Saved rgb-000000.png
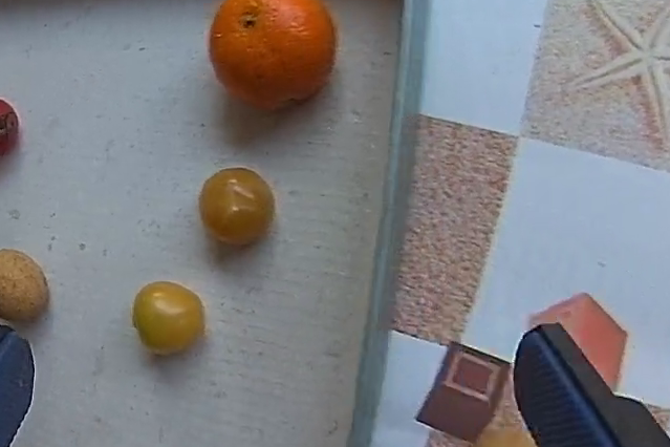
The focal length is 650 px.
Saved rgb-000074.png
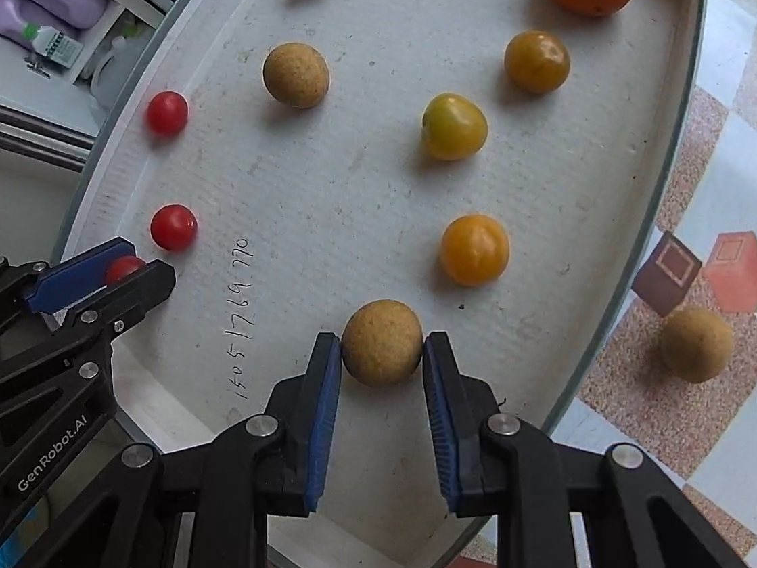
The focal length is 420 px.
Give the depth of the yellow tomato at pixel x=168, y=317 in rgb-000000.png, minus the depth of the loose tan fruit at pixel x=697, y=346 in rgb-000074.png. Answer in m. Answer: 0.088 metres
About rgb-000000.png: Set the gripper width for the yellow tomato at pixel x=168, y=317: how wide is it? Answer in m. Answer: About 0.022 metres
